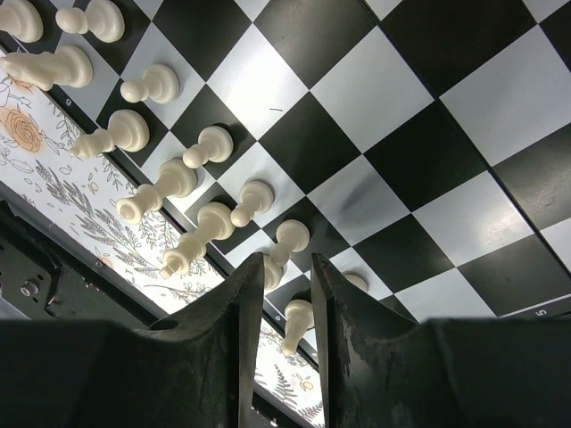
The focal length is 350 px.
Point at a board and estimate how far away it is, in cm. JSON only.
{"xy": [403, 125], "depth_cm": 12.6}
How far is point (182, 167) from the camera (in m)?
0.164
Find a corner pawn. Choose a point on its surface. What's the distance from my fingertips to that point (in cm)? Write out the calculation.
Where the fingertips would meet: pixel (284, 263), depth ≈ 14.9 cm
Corner pawn: pixel (157, 85), depth ≈ 14.2 cm
Ahead = object depth - fingertip depth = 14.2 - 14.9 = -0.7 cm
Right of the fingertips ≈ -5.2 cm
Down from the fingertips ≈ -7.4 cm
Straight-line distance = √(ahead² + right² + down²) = √((-0.7)² + (-5.2)² + (-7.4)²) = 9.1 cm
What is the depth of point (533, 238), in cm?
13.0
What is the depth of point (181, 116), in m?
0.156
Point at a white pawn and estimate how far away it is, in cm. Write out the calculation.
Position in the image: (102, 18)
Edge pixels: (56, 21), (123, 21)
Apparent span = 123 - 56 = 67 px
True span ≈ 2.4 cm
Depth = focal length · true span / apparent span = 350 · 2.4 / 67 = 12.5 cm
